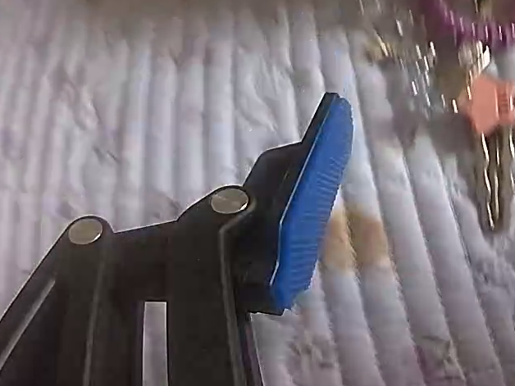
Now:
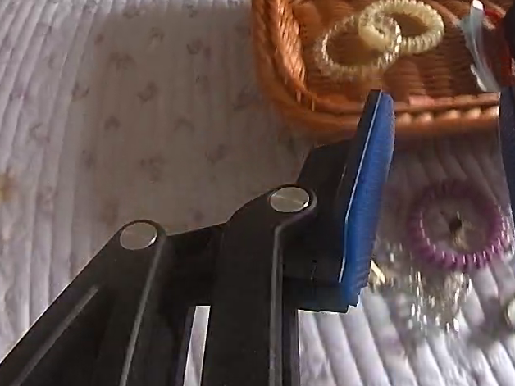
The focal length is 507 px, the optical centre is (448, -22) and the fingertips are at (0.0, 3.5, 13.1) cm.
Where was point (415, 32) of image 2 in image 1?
out of view
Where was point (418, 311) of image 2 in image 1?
[422, 90]
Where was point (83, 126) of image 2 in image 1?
out of view
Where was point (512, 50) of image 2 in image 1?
out of view
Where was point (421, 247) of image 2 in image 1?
[437, 15]
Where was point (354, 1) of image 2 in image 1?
out of view
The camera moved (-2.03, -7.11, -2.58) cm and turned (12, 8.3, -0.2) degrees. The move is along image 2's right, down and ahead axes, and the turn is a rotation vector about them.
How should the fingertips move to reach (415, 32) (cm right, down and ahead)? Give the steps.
Match in image 1: out of view, so can't triangulate
Depth ≈ 32.9 cm
Right of the camera = (x - centre x) · depth / focal length = (415 - 448) · 32.9 / 507 = -2.1 cm
Down from the camera = (y - centre y) · depth / focal length = (32 - (-22)) · 32.9 / 507 = 3.5 cm
From the fingertips = (right, down, depth) - fingertips = (-2.1, 3.5, 32.9) - (0.0, 3.5, 13.1) = (-2.1, 0.0, 19.8) cm
Would the fingertips close on that exact spot? no
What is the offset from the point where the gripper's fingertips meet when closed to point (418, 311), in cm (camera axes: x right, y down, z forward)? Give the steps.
Match in image 1: (422, 90)
Lens distortion: too large to triangulate
Depth ≈ 18.9 cm
Right of the camera ≈ -1.3 cm
Down from the camera ≈ 14.7 cm
From the fingertips = (right, down, depth) - fingertips = (-1.3, 14.7, 18.9) - (0.0, 3.5, 13.1) = (-1.3, 11.2, 5.8) cm
Would the fingertips close on that exact spot? no
